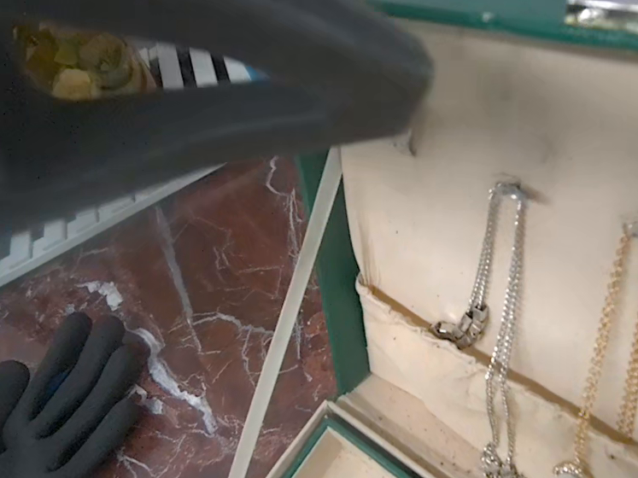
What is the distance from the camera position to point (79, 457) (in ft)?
1.18

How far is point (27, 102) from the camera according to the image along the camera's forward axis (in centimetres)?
9.8

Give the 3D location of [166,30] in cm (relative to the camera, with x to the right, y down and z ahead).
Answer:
(-1.7, -2.3, 7.4)

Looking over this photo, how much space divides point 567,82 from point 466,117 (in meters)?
0.03

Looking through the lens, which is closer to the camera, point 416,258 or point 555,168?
point 555,168

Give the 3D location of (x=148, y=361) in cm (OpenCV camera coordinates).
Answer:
(-11.4, 8.0, 40.8)

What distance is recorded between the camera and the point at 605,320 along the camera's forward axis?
0.16m

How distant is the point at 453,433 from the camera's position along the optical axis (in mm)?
240

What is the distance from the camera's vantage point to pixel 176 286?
1.447 feet

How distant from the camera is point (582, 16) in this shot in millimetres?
112

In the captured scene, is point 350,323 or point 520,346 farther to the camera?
point 350,323

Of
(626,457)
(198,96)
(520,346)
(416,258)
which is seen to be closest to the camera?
(198,96)

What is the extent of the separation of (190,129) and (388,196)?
0.12 meters

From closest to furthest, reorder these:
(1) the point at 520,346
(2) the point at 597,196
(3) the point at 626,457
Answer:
(2) the point at 597,196 → (3) the point at 626,457 → (1) the point at 520,346

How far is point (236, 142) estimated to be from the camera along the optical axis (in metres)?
0.10

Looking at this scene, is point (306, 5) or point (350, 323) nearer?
point (306, 5)

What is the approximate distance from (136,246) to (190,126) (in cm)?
41.0

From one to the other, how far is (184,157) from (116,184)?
0.039 feet

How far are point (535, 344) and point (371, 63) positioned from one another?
0.14 meters

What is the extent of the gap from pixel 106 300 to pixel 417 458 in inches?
12.01

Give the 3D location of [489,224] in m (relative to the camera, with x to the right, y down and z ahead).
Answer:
(0.055, -0.004, 0.177)

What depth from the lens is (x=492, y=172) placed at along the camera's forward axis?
17.1 centimetres

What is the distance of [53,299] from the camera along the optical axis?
48.9 cm
